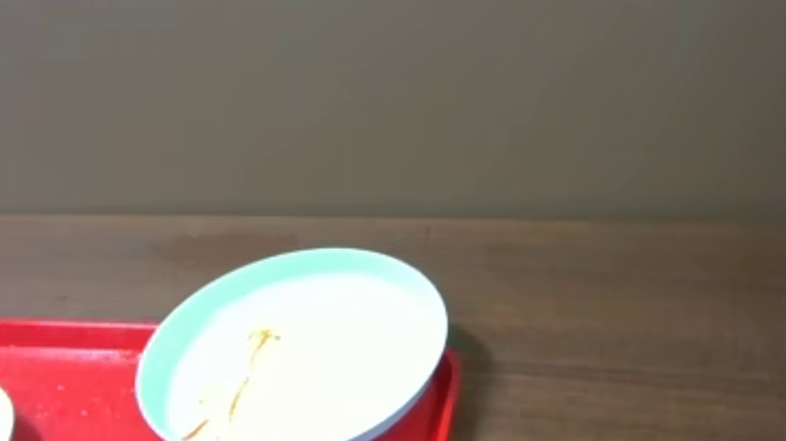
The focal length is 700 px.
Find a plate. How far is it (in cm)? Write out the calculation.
Position in the image: (292, 356)
Endpoints: (144, 354), (440, 354)
Size in pixels = 440 - 144 = 296 px
Real size ≈ 17.9 cm
Depth = focal length * real size / size in pixels = 700 * 17.9 / 296 = 42.3 cm
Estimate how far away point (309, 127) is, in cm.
63.2
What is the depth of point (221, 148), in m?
0.66
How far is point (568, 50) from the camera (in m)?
0.57
